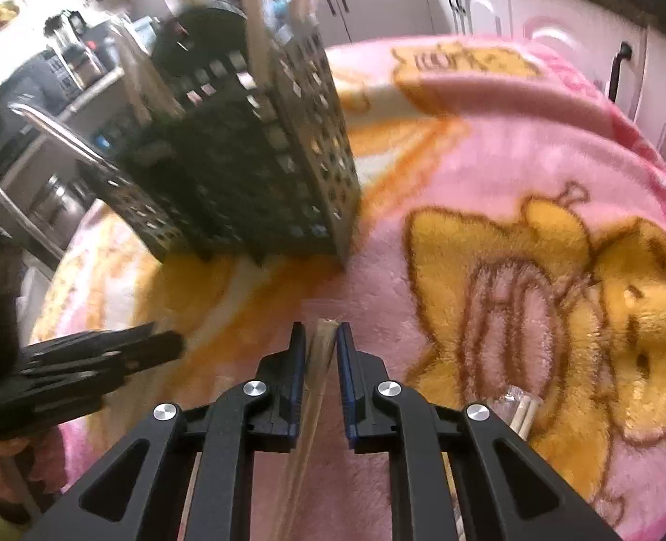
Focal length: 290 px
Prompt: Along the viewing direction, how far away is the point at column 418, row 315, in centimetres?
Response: 14.1 centimetres

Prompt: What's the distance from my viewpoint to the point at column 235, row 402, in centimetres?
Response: 6.9 centimetres

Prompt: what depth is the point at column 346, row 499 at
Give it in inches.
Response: 4.0 inches

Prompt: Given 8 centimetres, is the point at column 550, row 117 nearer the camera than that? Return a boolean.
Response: false

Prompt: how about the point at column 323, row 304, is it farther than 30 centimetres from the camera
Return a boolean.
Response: false

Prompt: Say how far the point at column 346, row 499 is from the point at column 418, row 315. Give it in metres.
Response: 0.096 metres

